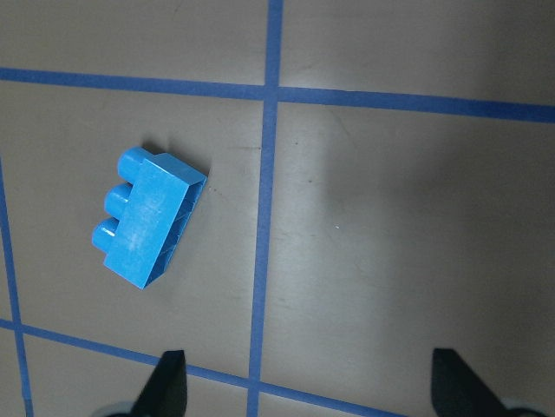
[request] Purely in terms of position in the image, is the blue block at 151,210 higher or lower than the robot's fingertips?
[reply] In the image, the blue block at 151,210 appears higher than the robot's fingertips.
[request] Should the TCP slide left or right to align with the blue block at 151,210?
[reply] The answer is left.
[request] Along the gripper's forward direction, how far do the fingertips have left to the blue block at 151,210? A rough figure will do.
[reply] 5 inches from the fingertips.
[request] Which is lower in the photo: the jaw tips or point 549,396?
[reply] In the photo, point 549,396 appears lower than the jaw tips.
